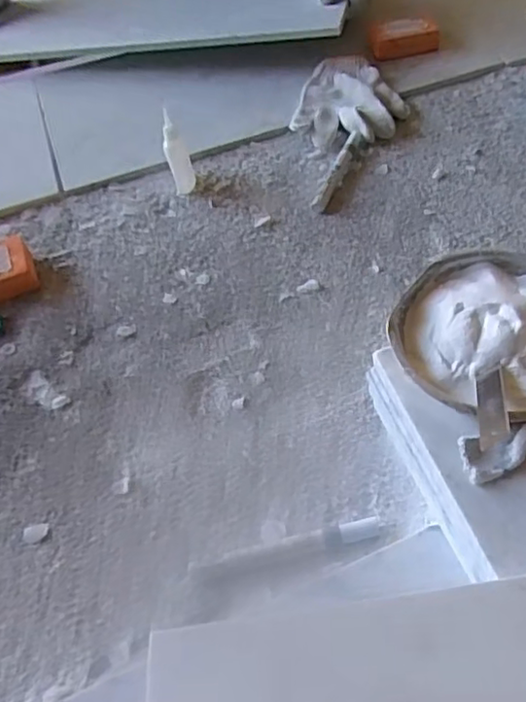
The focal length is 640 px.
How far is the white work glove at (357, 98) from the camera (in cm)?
83.6
